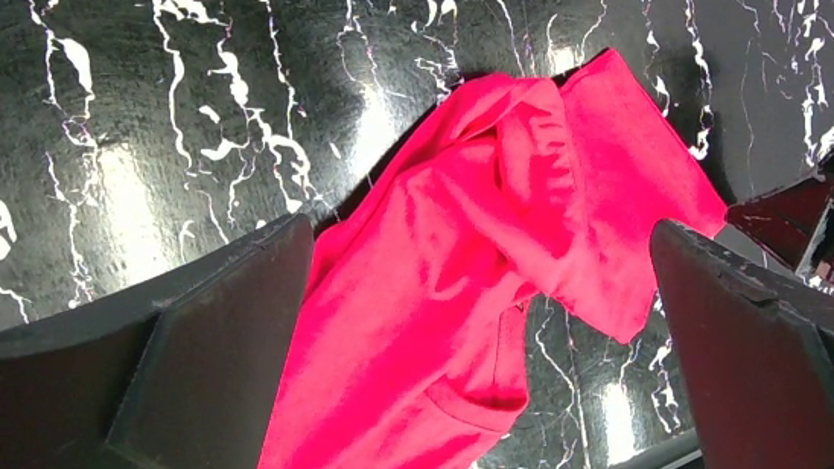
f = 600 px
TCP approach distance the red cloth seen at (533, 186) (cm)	13.5
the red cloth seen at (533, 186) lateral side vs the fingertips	right
